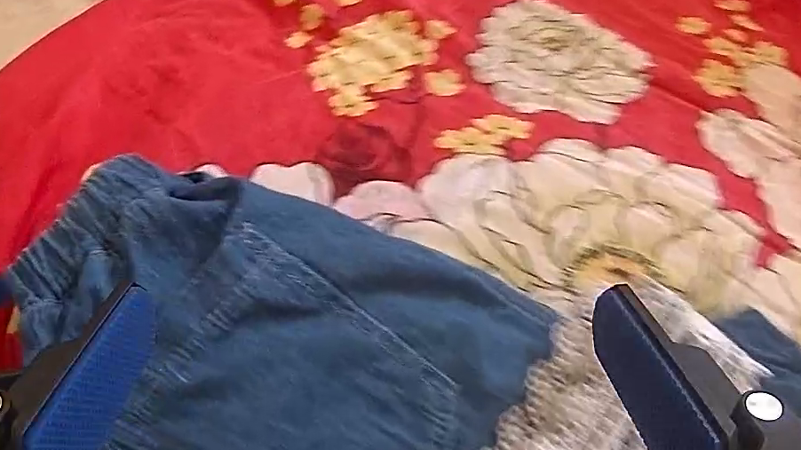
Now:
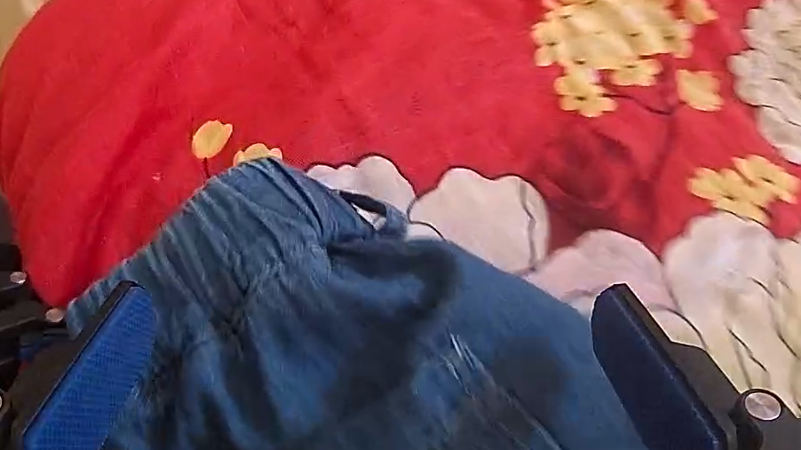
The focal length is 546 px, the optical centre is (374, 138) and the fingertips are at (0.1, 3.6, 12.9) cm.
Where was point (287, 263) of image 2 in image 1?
[145, 197]
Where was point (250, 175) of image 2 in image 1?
[119, 162]
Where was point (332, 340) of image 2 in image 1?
[173, 240]
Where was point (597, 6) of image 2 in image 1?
[359, 43]
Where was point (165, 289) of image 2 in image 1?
[70, 234]
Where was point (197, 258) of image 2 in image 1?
[88, 208]
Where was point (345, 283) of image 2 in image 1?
[180, 203]
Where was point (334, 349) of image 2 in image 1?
[174, 246]
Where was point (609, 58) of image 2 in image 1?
[370, 76]
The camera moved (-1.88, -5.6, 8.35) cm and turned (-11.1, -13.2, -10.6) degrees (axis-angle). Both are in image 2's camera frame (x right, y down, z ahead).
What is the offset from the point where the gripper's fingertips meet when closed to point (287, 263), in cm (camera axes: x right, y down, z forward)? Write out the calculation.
In image 1: (145, 197)
Lens distortion: small
Corrected for the turn = (145, 197) rotated by (11.1, 13.2, 10.6) degrees = (284, 61)
Parallax in y = 61 - 263 = -202 px
Pixels from centre = 61 - 138 = -77 px
Depth = (focal length × move down - pixels from centre × move ahead) / parallax = (546 × (-5.6) - (-77) × 8.35) / (-202) = (-3057.6 - (-642.95)) / (-202) = -2414.65 / (-202) = 12.0 cm
Right of the camera = (x - centre x) × depth / focal length = (287 - 374) × 12.0 / 546 = -1.9 cm
Down from the camera = (y - centre y) × depth / focal length = (263 - 138) × 12.0 / 546 = 2.7 cm
From the fingertips = (right, down, depth) - fingertips = (-1.9, 2.7, 12.0) - (0.1, 3.6, 12.9) = (-2.0, -0.9, -0.9) cm
Between the fingers? maybe
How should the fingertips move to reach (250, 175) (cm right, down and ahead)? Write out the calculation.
In image 1: (119, 162)
Lens distortion: significant, but it mostly cancels in the depth
Corrected for the turn = (119, 162) rotated by (11.1, 13.2, 10.6) degrees = (266, 24)
Parallax in y = 24 - 175 = -151 px
Pixels from centre = 24 - 138 = -114 px
Depth = (focal length × move down - pixels from centre × move ahead) / parallax = (546 × (-5.6) - (-114) × 8.35) / (-151) = (-3057.6 - (-951.9)) / (-151) = -2105.7 / (-151) = 13.9 cm
Right of the camera = (x - centre x) × depth / focal length = (250 - 374) × 13.9 / 546 = -3.2 cm
Down from the camera = (y - centre y) × depth / focal length = (175 - 138) × 13.9 / 546 = 0.9 cm
From the fingertips = (right, down, depth) - fingertips = (-3.2, 0.9, 13.9) - (0.1, 3.6, 12.9) = (-3.3, -2.7, 1.0) cm
Between the fingers? no
